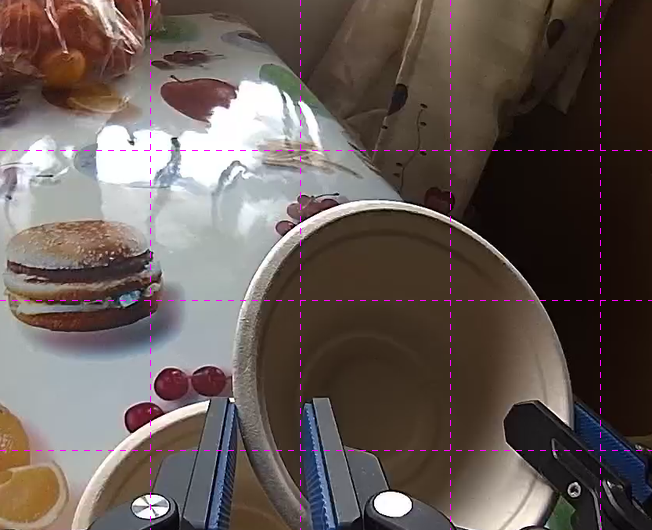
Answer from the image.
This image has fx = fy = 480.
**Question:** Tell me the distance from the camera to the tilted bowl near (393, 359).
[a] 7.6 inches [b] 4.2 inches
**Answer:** [a] 7.6 inches

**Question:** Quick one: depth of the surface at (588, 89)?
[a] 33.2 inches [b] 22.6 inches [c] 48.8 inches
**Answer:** [a] 33.2 inches

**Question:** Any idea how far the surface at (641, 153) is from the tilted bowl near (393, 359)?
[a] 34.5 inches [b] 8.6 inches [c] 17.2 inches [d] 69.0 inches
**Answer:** [a] 34.5 inches

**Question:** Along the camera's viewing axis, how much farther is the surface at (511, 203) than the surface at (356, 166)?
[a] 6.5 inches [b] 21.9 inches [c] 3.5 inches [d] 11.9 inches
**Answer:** [b] 21.9 inches

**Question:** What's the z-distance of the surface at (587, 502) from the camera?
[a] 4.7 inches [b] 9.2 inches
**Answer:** [a] 4.7 inches

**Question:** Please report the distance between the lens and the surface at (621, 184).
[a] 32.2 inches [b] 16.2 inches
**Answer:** [a] 32.2 inches

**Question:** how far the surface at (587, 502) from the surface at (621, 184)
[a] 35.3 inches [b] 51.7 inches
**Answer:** [a] 35.3 inches

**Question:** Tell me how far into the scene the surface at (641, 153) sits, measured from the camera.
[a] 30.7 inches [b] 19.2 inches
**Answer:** [a] 30.7 inches

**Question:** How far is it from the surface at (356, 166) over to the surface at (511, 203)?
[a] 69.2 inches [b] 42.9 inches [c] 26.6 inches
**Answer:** [c] 26.6 inches

